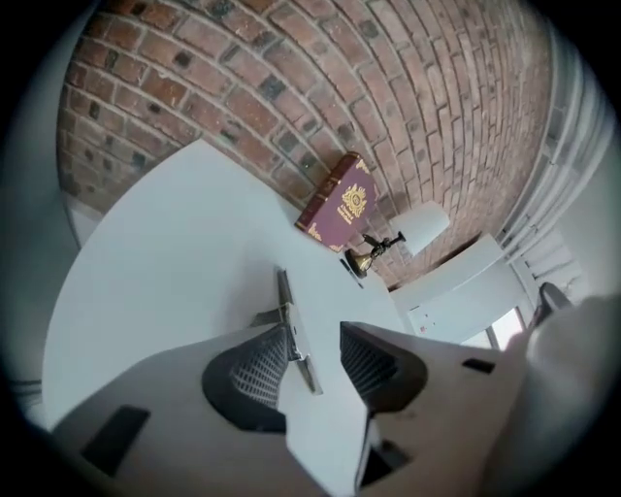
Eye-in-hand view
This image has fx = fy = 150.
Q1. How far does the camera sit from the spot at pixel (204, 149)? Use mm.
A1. 212 millimeters

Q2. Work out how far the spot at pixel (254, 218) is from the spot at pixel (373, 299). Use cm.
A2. 52.9 centimeters

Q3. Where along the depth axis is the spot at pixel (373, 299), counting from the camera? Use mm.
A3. 546 millimeters

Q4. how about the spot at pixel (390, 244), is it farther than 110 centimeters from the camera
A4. no

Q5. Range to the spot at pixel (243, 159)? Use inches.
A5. 11.0 inches

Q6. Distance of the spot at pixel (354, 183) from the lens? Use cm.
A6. 31.8 centimeters

